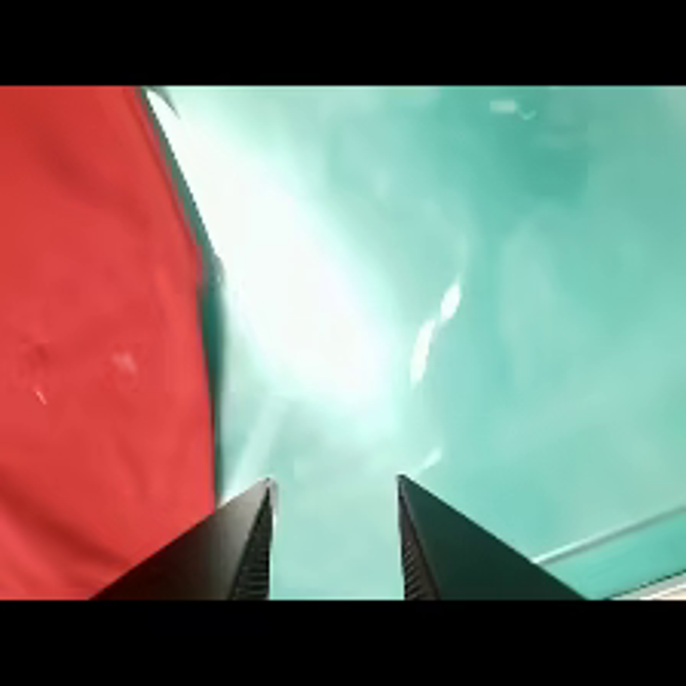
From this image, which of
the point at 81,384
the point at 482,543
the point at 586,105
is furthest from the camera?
the point at 81,384

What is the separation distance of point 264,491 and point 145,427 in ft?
0.56

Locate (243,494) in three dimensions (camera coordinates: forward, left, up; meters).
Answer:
(0.153, 0.012, -0.025)

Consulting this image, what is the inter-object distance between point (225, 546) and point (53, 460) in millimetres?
227

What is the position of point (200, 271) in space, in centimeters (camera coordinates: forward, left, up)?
(26.9, 3.7, 4.2)

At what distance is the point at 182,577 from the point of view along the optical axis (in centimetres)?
11.4

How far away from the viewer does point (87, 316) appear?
286mm

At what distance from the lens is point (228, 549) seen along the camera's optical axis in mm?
125

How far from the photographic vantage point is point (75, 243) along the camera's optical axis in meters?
0.27

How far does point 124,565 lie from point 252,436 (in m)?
0.11

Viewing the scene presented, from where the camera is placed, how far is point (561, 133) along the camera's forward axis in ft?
0.73

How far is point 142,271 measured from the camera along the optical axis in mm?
272

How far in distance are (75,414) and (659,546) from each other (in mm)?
260

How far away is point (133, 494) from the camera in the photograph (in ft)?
1.09

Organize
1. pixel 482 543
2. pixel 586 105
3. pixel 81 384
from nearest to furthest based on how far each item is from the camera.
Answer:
pixel 482 543 → pixel 586 105 → pixel 81 384

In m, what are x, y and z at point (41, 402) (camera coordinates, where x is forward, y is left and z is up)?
(0.312, 0.114, -0.010)

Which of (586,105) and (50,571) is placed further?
(50,571)

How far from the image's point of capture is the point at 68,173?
10.09 inches

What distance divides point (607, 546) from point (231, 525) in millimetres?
230

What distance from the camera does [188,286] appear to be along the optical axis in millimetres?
272

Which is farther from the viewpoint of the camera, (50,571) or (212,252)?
(50,571)

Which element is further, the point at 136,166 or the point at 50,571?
the point at 50,571

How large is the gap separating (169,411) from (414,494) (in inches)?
6.95
